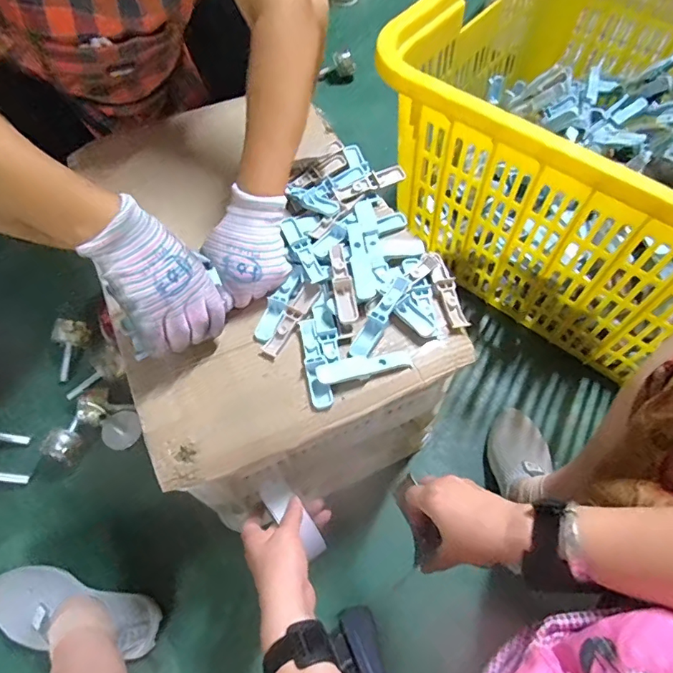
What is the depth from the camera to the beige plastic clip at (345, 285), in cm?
49.7
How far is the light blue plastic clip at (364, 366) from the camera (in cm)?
47.6
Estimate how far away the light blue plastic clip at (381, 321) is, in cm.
50.1
